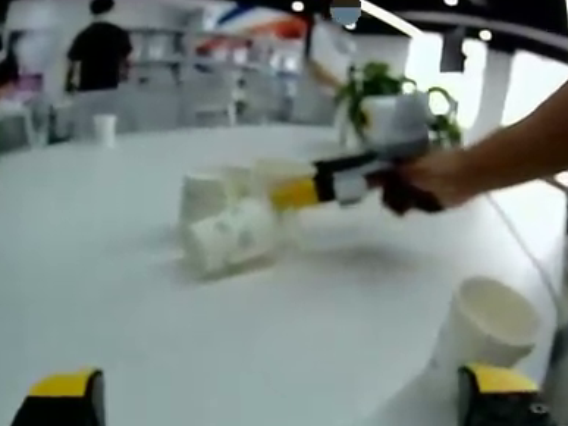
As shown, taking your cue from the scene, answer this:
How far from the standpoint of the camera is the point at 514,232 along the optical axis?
56.7 cm

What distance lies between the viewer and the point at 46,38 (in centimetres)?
199.7

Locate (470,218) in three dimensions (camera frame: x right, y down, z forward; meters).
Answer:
(0.407, 0.004, 0.598)

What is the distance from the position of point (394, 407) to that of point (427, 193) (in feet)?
0.782

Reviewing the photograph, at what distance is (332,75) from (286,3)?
4.855 meters

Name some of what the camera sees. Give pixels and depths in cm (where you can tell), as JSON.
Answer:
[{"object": "lone cup", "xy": [104, 125], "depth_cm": 78.1}, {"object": "potted plant", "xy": [388, 99]}, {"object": "single upright cup", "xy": [486, 319]}]

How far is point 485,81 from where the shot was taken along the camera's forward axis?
406.5 centimetres

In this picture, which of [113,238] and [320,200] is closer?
[320,200]

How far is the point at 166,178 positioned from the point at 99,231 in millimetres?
233

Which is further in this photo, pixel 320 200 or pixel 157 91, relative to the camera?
pixel 157 91

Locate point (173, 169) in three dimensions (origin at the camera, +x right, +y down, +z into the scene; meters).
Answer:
(-0.232, -0.095, 0.633)

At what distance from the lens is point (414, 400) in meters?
0.198

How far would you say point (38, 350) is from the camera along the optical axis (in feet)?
0.600

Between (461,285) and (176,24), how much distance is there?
550.3 cm

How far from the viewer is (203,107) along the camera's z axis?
1156 millimetres

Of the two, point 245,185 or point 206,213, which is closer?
point 206,213

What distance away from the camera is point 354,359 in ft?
0.777

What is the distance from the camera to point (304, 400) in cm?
19.5
